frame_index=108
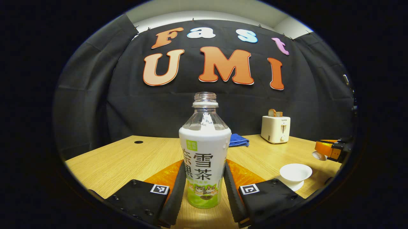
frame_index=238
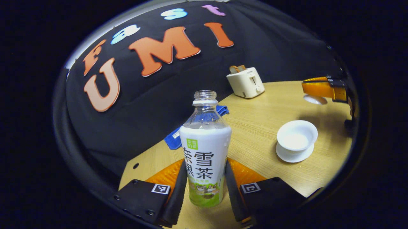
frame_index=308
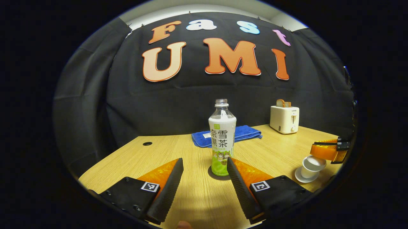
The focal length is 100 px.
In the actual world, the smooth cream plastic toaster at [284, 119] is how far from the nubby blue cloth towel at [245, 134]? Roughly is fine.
0.26 m.
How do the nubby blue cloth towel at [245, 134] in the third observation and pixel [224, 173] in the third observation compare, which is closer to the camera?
Pixel [224, 173] in the third observation.
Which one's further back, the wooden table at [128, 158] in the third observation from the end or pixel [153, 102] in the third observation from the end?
Pixel [153, 102] in the third observation from the end.
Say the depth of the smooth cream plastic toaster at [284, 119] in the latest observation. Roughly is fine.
0.45 m.
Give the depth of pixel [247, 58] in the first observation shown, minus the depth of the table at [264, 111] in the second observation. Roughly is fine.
0.28 m.
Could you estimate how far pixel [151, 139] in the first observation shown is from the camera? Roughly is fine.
0.66 m.
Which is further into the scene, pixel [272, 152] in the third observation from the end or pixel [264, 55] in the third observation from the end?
Pixel [264, 55] in the third observation from the end.
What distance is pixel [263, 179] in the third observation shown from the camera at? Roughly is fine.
0.07 m.
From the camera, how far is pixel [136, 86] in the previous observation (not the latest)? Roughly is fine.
0.45 m.
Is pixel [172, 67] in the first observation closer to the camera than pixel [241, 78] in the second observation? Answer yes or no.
No.
